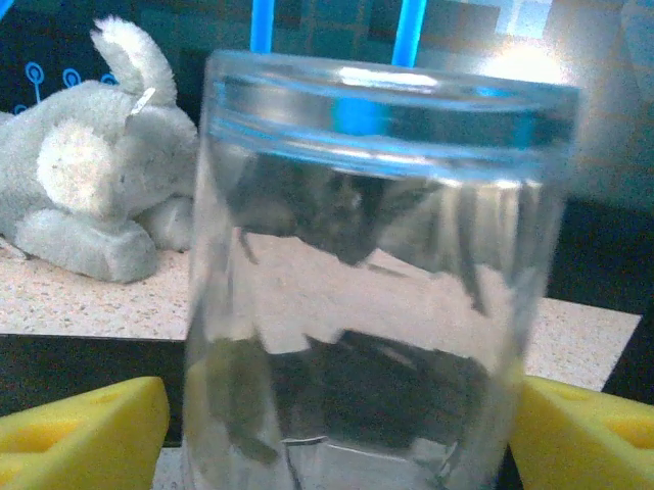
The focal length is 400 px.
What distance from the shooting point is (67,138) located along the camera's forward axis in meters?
0.251

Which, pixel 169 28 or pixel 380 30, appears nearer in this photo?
pixel 380 30

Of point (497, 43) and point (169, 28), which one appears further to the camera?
point (169, 28)

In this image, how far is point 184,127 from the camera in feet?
0.996

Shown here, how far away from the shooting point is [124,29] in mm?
261

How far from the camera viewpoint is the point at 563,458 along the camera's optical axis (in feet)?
0.231

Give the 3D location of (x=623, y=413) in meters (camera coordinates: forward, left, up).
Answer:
(0.070, -0.052, -0.029)

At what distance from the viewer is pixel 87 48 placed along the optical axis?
345 millimetres

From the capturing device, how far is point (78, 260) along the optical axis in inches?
10.85

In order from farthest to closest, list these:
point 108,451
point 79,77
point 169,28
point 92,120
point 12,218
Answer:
point 79,77 > point 169,28 > point 12,218 > point 92,120 > point 108,451

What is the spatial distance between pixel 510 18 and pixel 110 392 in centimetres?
34.0

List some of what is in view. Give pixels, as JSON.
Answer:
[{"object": "see-through blue-grey tumbler", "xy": [378, 276]}]

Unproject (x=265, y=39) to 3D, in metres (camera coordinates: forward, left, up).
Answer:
(0.321, 0.051, 0.169)

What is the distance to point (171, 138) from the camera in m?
0.291

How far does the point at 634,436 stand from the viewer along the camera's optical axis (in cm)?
7.1

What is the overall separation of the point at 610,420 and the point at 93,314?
27.3 cm

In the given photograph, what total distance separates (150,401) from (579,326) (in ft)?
1.137

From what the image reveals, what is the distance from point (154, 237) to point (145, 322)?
99 mm
